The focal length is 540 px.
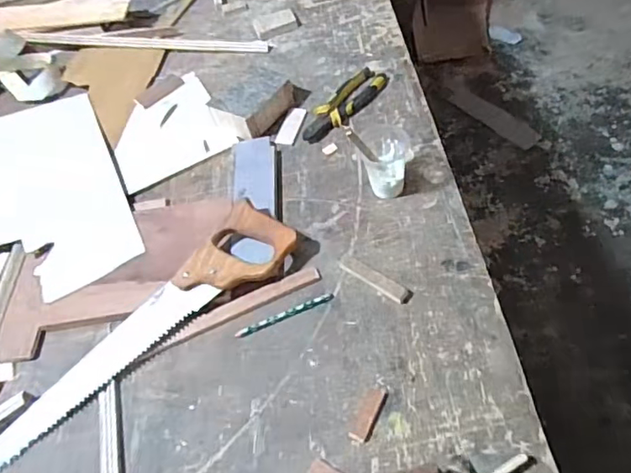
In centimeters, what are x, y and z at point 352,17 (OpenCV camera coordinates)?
(7.2, -42.8, 101.4)

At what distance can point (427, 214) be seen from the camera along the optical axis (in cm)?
74.0

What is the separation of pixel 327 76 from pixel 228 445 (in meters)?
0.61

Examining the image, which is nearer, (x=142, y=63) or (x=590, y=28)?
(x=142, y=63)

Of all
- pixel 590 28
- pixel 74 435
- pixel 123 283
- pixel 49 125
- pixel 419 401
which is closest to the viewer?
pixel 419 401

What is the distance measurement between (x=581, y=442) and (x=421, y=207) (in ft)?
2.89

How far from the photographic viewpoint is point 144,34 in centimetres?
109.0

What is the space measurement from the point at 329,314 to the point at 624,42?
1961mm

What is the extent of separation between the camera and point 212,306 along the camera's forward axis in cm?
71.8

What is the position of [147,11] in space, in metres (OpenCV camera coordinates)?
(-0.358, -0.487, 1.167)

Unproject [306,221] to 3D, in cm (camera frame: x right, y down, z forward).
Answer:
(-1.1, -2.3, 77.4)

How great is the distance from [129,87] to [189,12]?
0.25 metres

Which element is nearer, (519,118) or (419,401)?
(419,401)

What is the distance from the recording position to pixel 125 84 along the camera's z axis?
38.97 inches

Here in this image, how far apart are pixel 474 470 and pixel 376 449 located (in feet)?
0.33

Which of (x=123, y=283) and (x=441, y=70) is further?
(x=441, y=70)

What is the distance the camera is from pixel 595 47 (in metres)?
1.99

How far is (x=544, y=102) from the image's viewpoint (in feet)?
6.20

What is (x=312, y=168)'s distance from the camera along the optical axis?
0.82 meters

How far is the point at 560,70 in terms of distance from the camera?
6.418 feet

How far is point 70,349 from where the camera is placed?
2.383 feet

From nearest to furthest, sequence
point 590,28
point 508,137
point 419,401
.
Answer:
point 419,401 → point 508,137 → point 590,28

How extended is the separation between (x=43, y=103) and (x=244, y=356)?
0.65 metres
